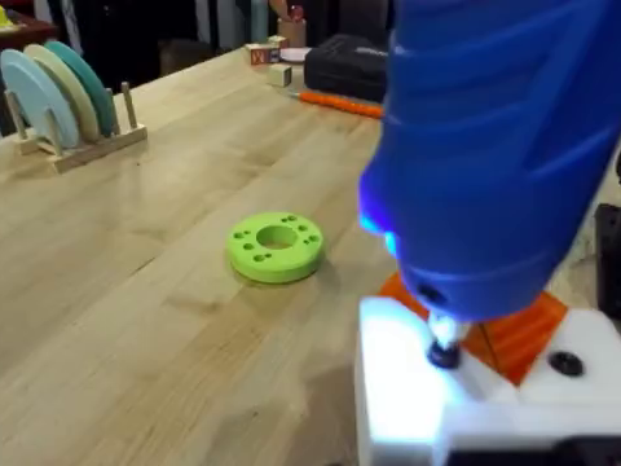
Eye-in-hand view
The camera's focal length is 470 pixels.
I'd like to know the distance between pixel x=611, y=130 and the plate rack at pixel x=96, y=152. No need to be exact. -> About 59 cm, straight-line.
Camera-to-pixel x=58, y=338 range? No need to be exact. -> Looks like 36 cm.
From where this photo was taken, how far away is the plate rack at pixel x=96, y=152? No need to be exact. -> Close to 59 cm.
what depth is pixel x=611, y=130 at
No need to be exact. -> I'd estimate 10 cm.
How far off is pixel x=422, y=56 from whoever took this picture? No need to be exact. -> About 10 cm from the camera.
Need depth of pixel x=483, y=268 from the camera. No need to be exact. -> I'd say 11 cm.
